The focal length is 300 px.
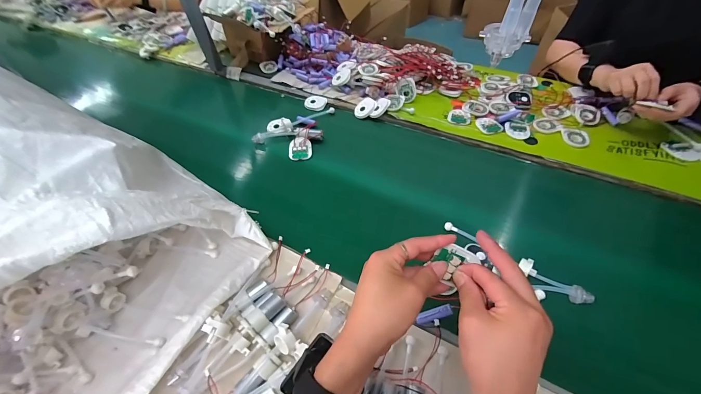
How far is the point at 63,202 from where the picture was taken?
319 millimetres

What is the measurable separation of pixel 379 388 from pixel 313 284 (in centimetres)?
16.2

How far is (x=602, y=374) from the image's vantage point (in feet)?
3.332

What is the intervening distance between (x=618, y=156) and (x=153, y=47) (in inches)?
56.92

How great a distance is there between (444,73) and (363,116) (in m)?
0.258

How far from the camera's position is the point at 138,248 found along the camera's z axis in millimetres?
506

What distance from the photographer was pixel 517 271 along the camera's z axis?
292 mm

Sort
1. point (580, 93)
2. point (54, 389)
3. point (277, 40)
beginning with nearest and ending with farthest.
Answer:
point (54, 389)
point (580, 93)
point (277, 40)

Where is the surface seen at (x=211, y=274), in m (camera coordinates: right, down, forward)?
(-0.225, 0.126, 0.489)

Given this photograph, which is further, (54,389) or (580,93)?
(580,93)

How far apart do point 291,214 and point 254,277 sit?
194 millimetres

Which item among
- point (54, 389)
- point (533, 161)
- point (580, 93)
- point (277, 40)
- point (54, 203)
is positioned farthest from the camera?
point (277, 40)

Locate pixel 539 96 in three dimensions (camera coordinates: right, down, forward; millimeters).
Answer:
(483, -257, 769)

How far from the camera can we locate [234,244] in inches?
20.27

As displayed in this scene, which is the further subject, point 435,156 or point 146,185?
point 435,156

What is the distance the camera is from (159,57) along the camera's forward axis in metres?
1.104

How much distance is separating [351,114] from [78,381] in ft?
2.262

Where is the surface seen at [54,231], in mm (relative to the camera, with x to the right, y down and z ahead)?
(-305, 35, 311)

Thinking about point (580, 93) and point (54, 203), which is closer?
point (54, 203)

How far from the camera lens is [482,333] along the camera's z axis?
26.5 cm

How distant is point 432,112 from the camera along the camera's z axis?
73.6 cm

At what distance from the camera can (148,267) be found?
1.670ft

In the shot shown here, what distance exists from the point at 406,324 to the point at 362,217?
0.395 metres
